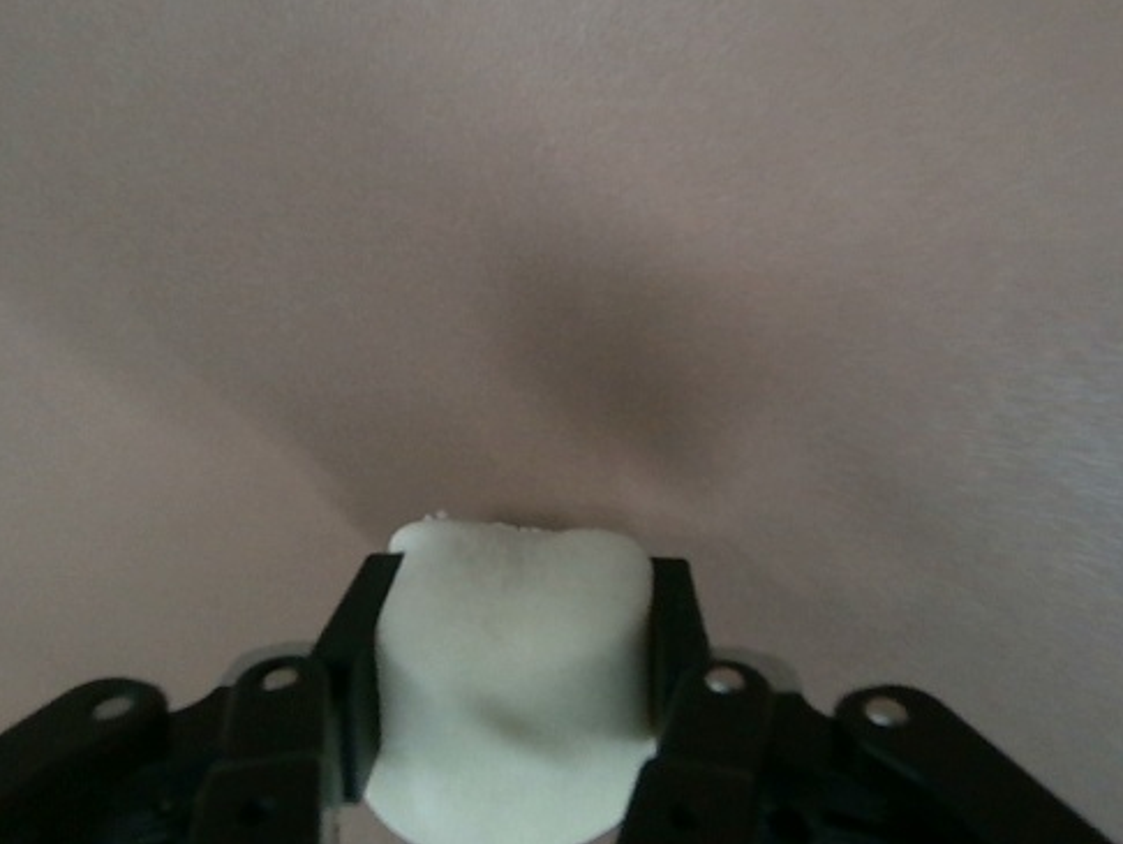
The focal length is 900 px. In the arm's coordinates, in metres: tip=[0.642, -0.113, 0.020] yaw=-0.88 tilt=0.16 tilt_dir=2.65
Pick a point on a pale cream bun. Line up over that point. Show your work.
Pale cream bun: at (516, 694)
Going straight down, the gripper lands at: (524, 640)
Offset right in the picture ≈ 0.007 m
Offset up in the picture ≈ 0.011 m (measured in the arm's xy plane; from this camera angle, the point appears below the landing spot)
Picture right, in the arm's axes = (cos(yaw), sin(yaw)) = (cos(-0.88), sin(-0.88)) = (0.637, -0.771)
Picture up, in the arm's axes = (-sin(yaw), cos(yaw)) = (0.771, 0.637)
Move = offset right * picture right + offset up * picture up = 0.007 * (0.637, -0.771) + 0.011 * (0.771, 0.637) = (0.013, 0.002) m
New position = tip + move = (0.642, -0.113) + (0.013, 0.002) = (0.655, -0.111) m
Distance to move = sqrt(0.013^2 + 0.002^2) = 0.013 m
Already lined up (within 0.02 m)? 0.013 < 0.02, so yes
